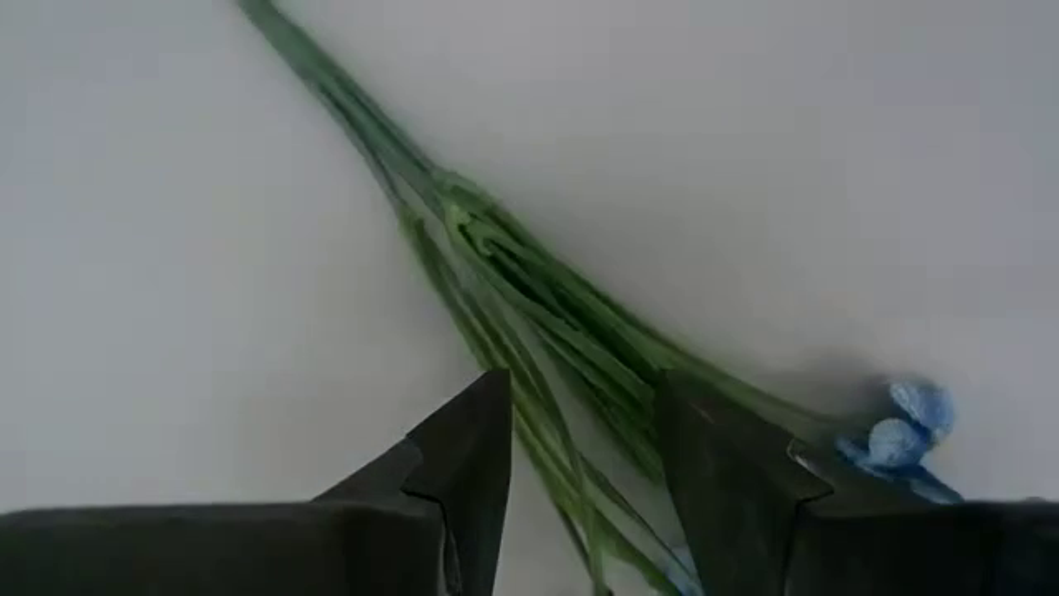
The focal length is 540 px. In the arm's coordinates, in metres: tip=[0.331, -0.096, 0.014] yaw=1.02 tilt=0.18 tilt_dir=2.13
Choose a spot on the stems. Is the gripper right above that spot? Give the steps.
Stems: at (606, 353)
Going straight down, the gripper lands at: (577, 382)
Offset right in the picture ≈ 0.007 m
Offset up in the picture ≈ 0.006 m
Picture right, in the arm's axes = (cos(yaw), sin(yaw)) = (cos(1.02), sin(1.02)) = (0.523, 0.852)
Picture up, in the arm's axes = (-sin(yaw), cos(yaw)) = (-0.852, 0.523)
Move = offset right × picture right + offset up × picture up = 0.007 × (0.523, 0.852) + 0.006 × (-0.852, 0.523) = (-0.001, 0.009) m
Goal = tip + move = (0.331, -0.096) + (-0.001, 0.009) = (0.330, -0.087) m
Distance to move = √((-0.001)² + 0.009²) = 0.009 m
Lined up (within 0.02 m)? 0.009 < 0.02, so yes
